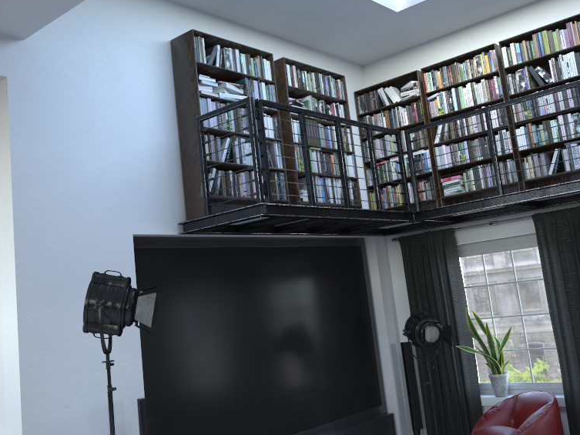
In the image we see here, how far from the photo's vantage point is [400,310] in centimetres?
791

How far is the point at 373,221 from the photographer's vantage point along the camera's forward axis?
629cm

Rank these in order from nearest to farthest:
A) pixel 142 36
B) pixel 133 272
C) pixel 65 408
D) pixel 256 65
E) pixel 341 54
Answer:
1. pixel 65 408
2. pixel 133 272
3. pixel 142 36
4. pixel 256 65
5. pixel 341 54

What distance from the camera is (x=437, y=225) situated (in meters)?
7.53

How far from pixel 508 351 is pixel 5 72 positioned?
5.53m

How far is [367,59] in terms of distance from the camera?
8098 mm

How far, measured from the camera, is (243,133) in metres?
5.99

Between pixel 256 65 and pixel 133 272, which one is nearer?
pixel 133 272

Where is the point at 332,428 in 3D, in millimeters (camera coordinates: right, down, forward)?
(419, 2092, 6896)

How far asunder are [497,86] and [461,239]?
166 cm

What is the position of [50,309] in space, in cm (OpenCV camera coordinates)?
(-163, 62, 464)

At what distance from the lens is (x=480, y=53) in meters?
7.17

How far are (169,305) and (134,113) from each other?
1587 millimetres

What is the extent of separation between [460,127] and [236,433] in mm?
3806

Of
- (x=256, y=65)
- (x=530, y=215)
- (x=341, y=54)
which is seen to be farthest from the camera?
(x=341, y=54)

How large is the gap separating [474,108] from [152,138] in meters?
3.47

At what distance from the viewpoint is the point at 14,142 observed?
15.2 feet

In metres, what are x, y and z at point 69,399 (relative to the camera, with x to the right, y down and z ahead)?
(-1.49, 1.24, 4.65)

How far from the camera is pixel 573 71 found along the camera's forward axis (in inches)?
254

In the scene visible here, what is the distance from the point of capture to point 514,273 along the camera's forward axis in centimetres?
719

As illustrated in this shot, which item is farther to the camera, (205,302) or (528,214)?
(528,214)

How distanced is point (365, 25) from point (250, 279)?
2903mm

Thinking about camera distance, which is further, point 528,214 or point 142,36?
point 528,214
